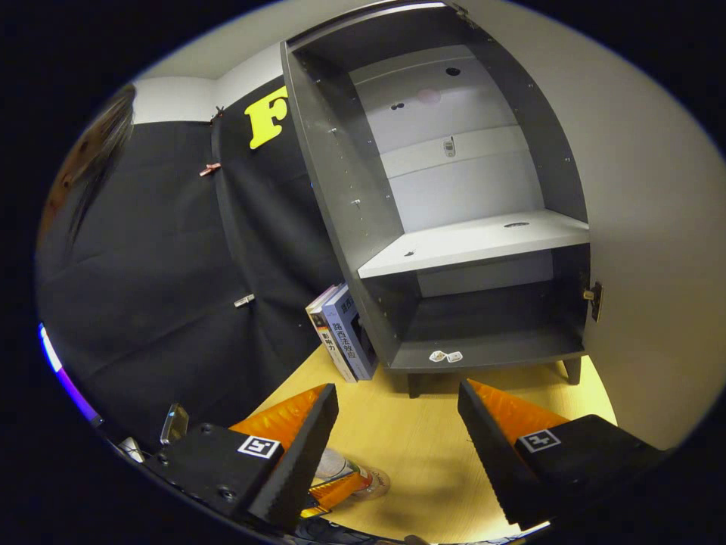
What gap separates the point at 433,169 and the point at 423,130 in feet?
0.374

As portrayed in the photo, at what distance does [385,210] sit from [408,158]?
161mm

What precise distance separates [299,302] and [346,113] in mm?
824

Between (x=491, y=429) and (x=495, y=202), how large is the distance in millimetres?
503

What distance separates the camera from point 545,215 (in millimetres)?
329

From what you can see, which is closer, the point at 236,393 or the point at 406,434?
the point at 406,434

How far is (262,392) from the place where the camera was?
3.237 feet

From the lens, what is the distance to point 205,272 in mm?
878

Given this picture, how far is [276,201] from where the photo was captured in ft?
2.938

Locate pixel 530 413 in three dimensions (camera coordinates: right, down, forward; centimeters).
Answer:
(7.7, 7.7, 7.6)

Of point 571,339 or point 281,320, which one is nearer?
point 571,339

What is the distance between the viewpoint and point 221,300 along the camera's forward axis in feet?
3.043

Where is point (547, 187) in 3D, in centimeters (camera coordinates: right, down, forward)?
(34.6, -19.2, 34.0)

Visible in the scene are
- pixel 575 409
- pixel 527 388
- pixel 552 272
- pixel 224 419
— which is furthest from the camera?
pixel 224 419

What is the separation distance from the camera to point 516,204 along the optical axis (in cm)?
42.6

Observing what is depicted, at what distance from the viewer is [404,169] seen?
0.504 metres

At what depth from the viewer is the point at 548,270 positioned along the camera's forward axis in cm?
45.3

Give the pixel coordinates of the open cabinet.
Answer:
(467,227)
